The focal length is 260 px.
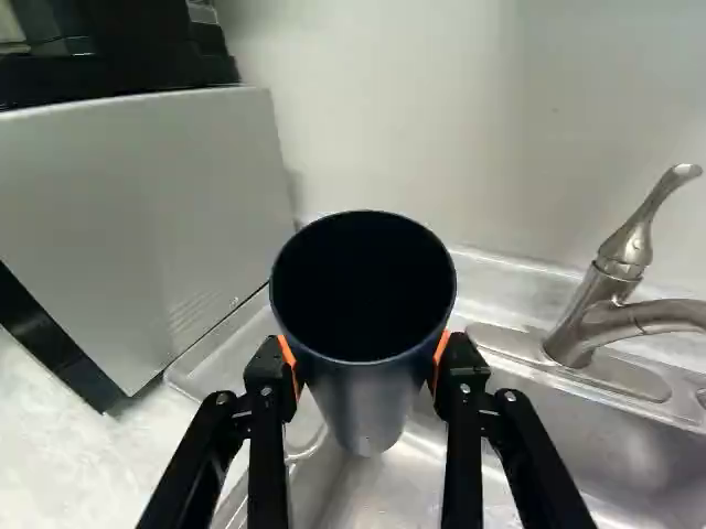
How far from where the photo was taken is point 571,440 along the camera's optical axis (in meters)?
0.365

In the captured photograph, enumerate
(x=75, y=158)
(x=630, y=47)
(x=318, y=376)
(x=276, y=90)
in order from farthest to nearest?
(x=276, y=90) → (x=630, y=47) → (x=75, y=158) → (x=318, y=376)

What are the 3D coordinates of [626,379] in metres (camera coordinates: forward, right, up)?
(0.343, 0.351, -0.140)

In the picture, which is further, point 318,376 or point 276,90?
point 276,90

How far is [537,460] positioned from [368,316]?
112 mm

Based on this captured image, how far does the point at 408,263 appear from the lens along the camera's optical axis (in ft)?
0.491

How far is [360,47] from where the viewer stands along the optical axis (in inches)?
14.33

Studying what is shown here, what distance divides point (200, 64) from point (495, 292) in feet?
1.749

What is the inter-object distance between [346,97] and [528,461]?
474 millimetres

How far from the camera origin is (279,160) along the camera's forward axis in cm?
43.5

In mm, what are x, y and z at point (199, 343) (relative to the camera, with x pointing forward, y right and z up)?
(376, -238, -98)

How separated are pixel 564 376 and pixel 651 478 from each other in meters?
0.181

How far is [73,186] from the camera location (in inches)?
8.56

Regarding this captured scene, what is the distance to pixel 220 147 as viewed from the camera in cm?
33.4

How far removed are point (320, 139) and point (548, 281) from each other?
448 mm

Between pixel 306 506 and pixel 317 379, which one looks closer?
pixel 317 379

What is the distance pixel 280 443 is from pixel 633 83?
46.6cm

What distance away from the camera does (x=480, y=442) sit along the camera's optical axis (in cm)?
10.0

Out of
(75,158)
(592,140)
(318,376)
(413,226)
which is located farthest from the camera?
(592,140)

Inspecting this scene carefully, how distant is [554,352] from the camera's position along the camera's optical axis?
0.359m

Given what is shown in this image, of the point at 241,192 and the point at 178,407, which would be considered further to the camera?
the point at 241,192

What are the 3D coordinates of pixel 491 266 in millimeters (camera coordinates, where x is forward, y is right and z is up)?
(437, 212, 15)

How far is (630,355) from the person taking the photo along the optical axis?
38.1cm
